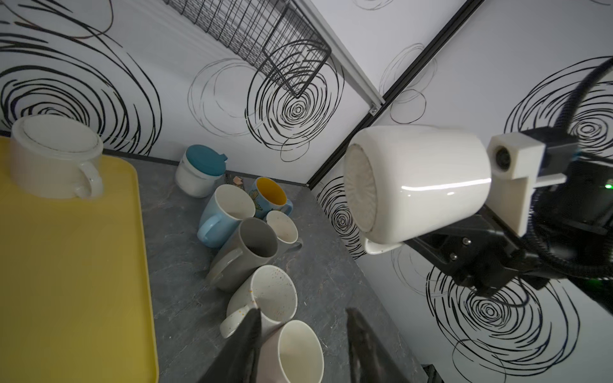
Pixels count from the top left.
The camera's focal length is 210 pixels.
> If you push the teal lid near <205, 158> sideways from its left side, as seen from the camera, does it move toward the gripper or away from the gripper?
Toward the gripper.
> Suppose the robot wants the teal lid near <205, 158> dead centre in its view. Should it rotate the camera left or right?
Left.
